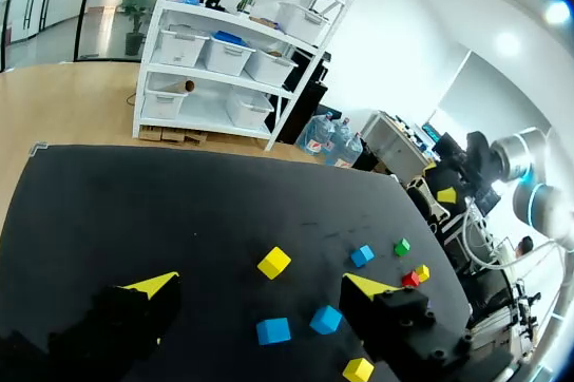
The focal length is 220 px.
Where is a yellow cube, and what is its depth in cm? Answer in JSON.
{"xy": [276, 260], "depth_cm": 29.5}
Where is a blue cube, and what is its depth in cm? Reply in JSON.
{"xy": [272, 330], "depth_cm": 22.5}
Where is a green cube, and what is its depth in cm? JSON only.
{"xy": [401, 249], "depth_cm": 46.7}
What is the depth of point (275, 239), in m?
0.360
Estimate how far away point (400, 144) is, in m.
2.532
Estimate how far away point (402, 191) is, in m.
0.792
